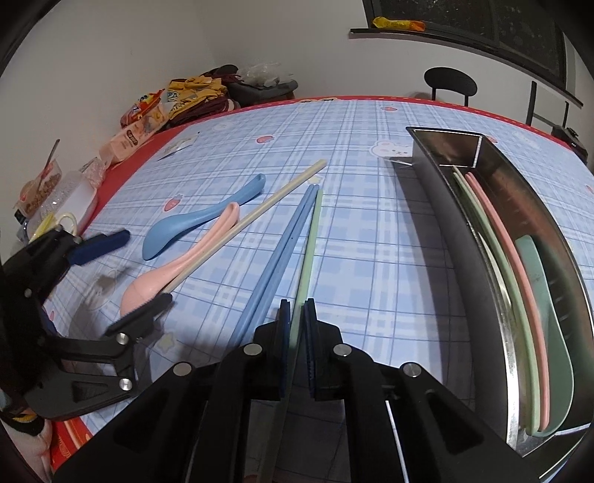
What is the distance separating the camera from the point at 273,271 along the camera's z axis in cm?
15.7

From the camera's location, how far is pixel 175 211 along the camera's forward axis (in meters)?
0.236

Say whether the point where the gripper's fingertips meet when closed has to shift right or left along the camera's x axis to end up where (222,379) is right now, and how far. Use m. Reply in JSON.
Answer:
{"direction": "left", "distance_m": 0.024}

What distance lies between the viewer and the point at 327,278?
144mm

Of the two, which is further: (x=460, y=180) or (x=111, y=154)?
(x=111, y=154)

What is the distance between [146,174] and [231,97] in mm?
675

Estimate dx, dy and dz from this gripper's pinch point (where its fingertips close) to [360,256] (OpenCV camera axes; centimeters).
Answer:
(4.3, -3.1, 2.1)

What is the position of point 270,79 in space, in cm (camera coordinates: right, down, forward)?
(-10.6, -71.0, 77.3)

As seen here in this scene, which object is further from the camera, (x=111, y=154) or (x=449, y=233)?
(x=111, y=154)

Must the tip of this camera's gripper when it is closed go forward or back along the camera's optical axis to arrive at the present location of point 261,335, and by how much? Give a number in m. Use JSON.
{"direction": "back", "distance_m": 0.038}

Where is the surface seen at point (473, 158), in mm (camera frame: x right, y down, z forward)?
(194, -97, 179)

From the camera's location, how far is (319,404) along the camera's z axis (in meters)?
0.096

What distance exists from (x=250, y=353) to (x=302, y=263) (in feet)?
0.286

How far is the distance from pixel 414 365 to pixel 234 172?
0.860ft

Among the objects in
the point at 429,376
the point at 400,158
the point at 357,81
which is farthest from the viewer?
the point at 357,81

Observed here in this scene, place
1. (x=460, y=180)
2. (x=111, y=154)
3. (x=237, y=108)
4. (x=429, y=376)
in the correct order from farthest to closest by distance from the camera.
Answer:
(x=237, y=108)
(x=111, y=154)
(x=460, y=180)
(x=429, y=376)

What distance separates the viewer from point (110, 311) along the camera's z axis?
16.1cm

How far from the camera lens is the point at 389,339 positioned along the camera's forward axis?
0.111 metres

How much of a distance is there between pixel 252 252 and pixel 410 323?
12.1 centimetres

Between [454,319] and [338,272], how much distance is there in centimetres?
8.2

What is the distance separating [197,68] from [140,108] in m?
0.567

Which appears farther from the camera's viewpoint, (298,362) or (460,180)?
(460,180)

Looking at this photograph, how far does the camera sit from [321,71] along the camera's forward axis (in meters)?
0.890

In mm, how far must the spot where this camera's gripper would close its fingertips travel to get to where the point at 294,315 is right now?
5

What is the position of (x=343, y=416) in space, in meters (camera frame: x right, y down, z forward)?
(0.024, 0.085, 0.089)

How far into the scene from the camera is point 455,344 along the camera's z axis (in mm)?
97

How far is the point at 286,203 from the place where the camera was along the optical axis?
0.659ft
